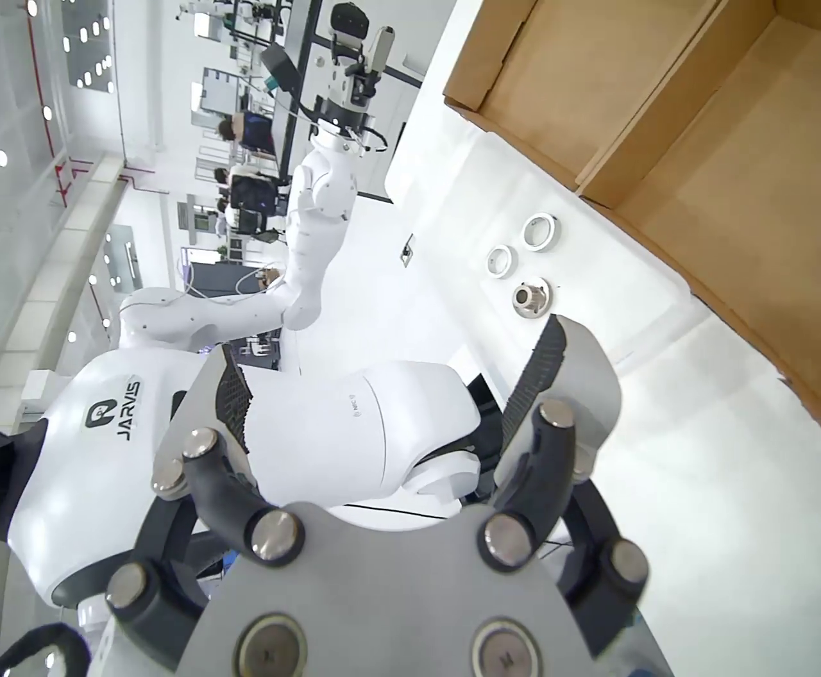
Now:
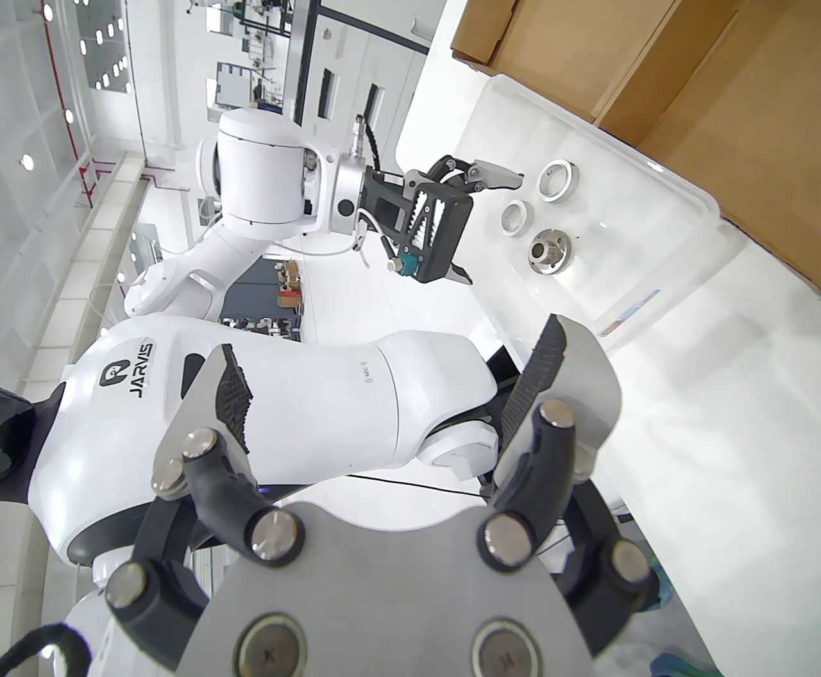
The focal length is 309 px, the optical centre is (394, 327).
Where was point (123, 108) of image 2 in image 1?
[104, 108]
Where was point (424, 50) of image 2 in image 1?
[416, 83]
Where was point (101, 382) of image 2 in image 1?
[87, 423]
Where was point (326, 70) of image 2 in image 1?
[318, 96]
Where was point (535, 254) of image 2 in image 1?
[519, 299]
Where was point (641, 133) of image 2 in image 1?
[621, 196]
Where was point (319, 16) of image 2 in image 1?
[313, 45]
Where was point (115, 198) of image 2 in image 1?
[91, 198]
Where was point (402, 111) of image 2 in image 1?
[392, 138]
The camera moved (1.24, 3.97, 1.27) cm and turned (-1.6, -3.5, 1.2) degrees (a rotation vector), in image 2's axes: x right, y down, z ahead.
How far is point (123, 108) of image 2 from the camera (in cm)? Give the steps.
Same point in image 1: (104, 108)
Lens distortion: too large to triangulate
Depth ≈ 431.6 cm
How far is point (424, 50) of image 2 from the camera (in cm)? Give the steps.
Same point in image 1: (416, 83)
Lens distortion: too large to triangulate
Depth ≈ 76.6 cm
